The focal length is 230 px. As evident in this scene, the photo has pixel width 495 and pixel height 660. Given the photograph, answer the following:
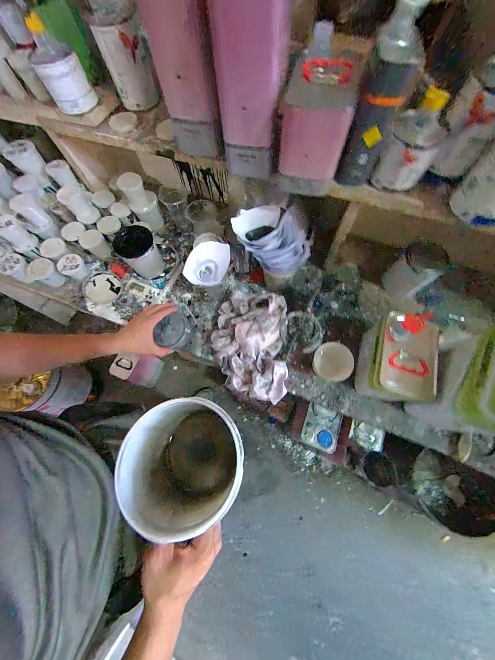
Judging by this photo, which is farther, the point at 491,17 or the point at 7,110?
the point at 7,110

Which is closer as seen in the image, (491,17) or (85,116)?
(491,17)

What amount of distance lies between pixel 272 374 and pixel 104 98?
2.602 feet

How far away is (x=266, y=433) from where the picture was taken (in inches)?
46.88

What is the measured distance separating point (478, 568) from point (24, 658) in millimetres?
1546

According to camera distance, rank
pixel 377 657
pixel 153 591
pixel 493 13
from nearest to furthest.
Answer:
pixel 153 591
pixel 493 13
pixel 377 657

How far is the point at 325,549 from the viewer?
1.03 meters

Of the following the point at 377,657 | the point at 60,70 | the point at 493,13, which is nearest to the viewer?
the point at 493,13

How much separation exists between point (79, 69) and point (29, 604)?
853 millimetres

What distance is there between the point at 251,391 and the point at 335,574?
1.09 meters

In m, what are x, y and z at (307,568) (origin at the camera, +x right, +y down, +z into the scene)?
(0.266, 1.057, 1.000)

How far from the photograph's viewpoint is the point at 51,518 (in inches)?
9.32

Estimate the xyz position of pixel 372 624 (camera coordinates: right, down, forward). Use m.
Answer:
(0.522, 1.231, 0.942)

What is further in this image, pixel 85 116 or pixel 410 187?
pixel 85 116

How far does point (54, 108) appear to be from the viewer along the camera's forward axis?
539 millimetres

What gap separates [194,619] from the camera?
101.7 cm

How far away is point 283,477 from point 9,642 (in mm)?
1153

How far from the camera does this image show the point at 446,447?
54.1 cm

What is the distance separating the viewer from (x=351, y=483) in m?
1.07

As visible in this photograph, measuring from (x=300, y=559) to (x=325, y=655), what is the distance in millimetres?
296

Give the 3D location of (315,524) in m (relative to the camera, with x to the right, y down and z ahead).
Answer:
(0.316, 0.904, 1.049)

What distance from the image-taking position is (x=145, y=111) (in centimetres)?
57.0

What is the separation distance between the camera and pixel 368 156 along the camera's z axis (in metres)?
0.42
